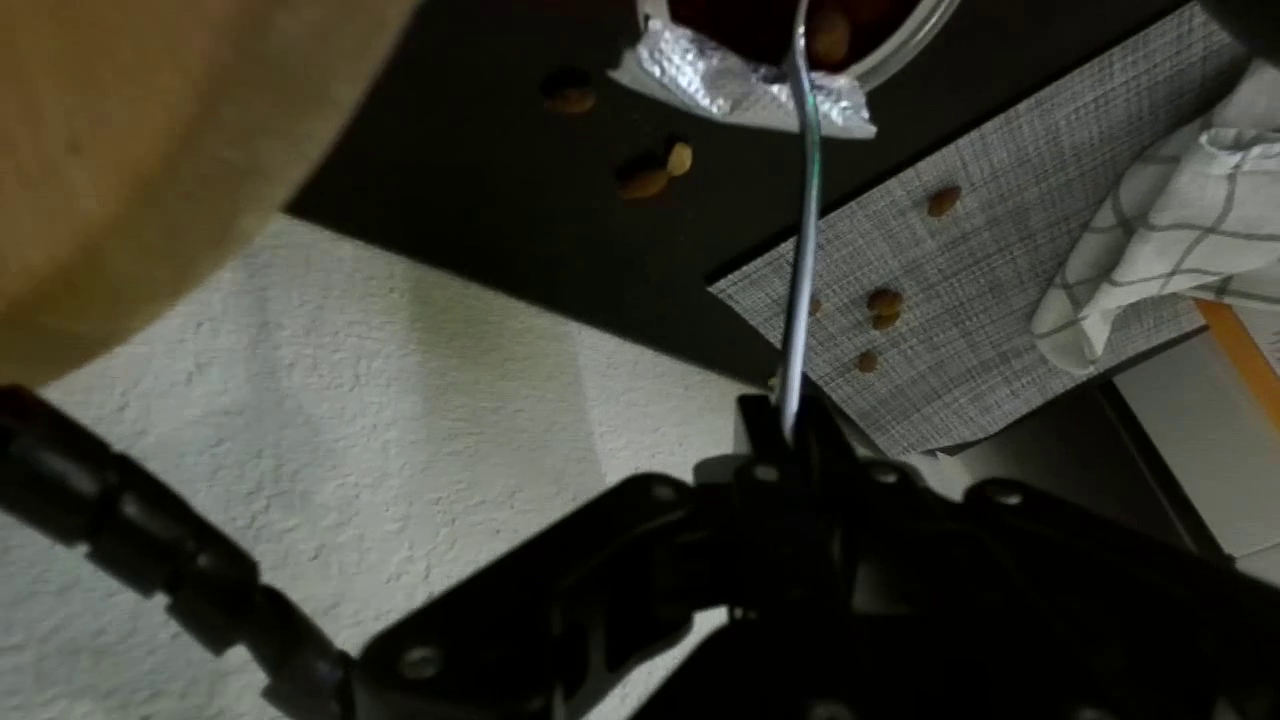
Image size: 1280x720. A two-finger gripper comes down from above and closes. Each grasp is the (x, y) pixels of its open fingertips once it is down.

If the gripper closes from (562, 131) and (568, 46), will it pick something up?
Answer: Yes

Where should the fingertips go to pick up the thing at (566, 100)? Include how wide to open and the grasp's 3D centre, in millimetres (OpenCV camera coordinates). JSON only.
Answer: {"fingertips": [[567, 54], [569, 124]], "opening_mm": 29, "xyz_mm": [-27, -96, 259]}

